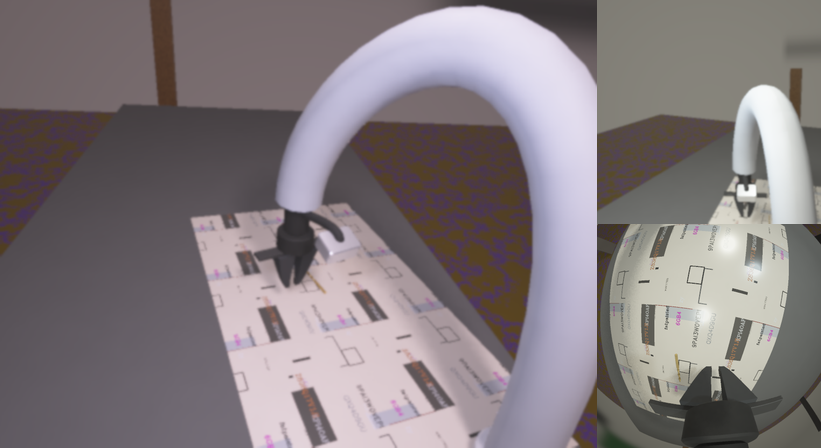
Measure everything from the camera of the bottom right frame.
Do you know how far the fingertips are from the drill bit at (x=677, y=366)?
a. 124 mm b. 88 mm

b.

